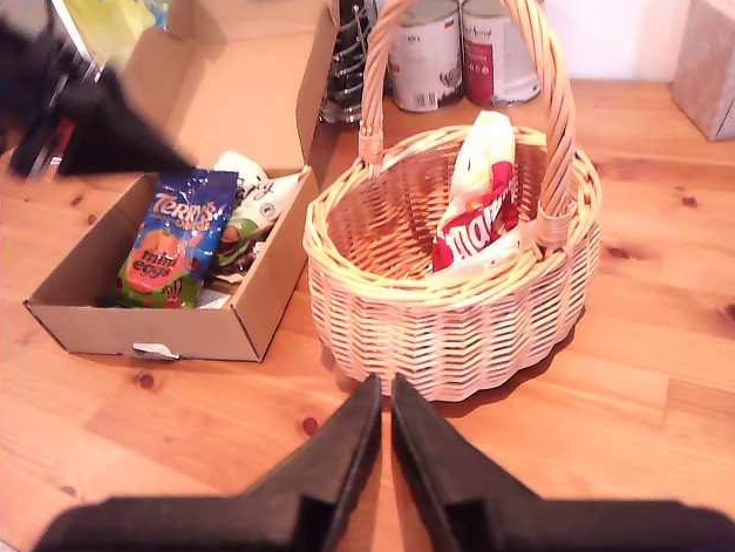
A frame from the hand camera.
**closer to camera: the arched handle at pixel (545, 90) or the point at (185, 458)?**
arched handle at pixel (545, 90)

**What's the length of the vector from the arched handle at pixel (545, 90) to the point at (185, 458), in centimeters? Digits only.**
33.9

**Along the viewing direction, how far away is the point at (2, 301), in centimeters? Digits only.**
57.6

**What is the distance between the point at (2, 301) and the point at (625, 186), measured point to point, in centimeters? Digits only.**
65.7

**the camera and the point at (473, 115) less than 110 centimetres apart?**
Yes

